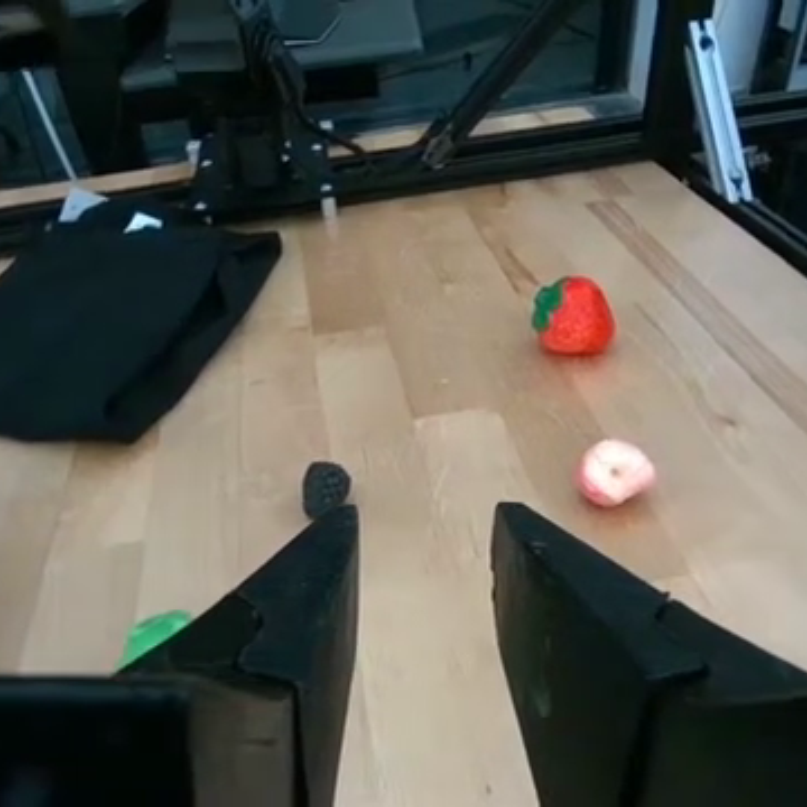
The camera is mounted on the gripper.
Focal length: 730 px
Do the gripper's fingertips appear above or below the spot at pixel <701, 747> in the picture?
above
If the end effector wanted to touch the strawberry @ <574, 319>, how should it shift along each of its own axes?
right 0.108 meters; down 0.036 meters; forward 0.305 meters
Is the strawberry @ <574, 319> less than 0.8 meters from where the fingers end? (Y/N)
Y
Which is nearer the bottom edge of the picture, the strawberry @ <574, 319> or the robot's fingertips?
the robot's fingertips
